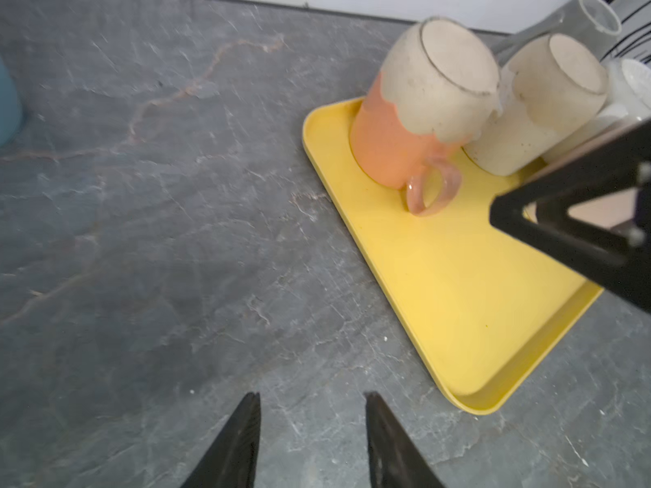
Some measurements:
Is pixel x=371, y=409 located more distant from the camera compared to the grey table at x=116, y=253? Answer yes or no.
no
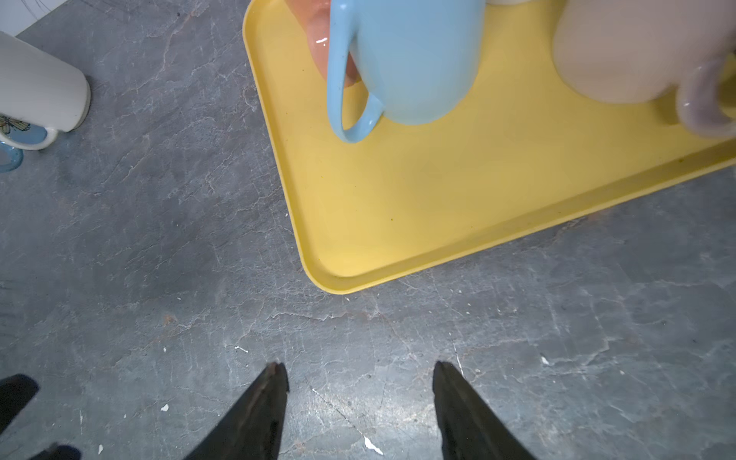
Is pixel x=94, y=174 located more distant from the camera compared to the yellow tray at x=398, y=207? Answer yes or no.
yes
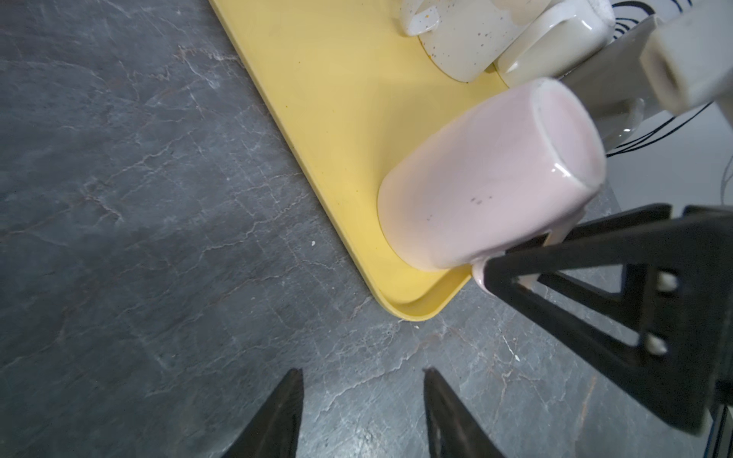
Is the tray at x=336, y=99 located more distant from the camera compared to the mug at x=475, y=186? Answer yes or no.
yes
